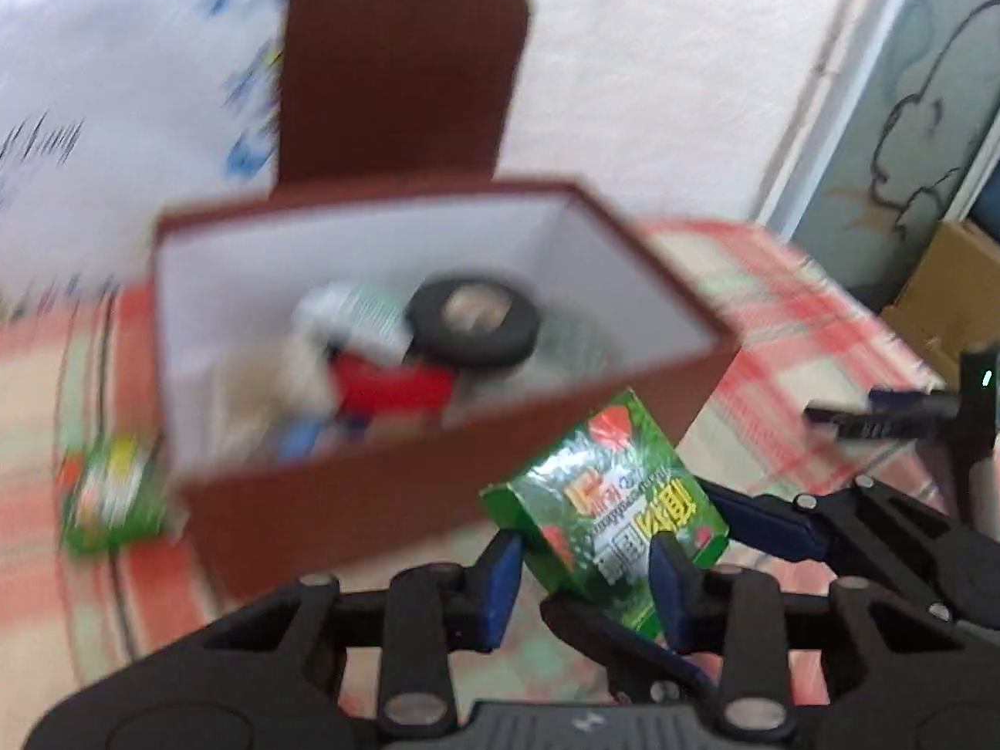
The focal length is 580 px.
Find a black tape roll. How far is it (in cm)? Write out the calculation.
Position in the image: (467, 322)
Edges: (407, 322), (540, 322)
Size in pixels = 540 − 407 = 133 px
Real size ≈ 7.4 cm
Depth = focal length × real size / size in pixels = 580 × 7.4 / 133 = 32.3 cm
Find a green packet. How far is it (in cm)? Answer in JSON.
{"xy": [588, 507], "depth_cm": 14.9}
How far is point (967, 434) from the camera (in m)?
0.35
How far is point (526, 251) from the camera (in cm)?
41.1
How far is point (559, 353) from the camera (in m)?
0.37
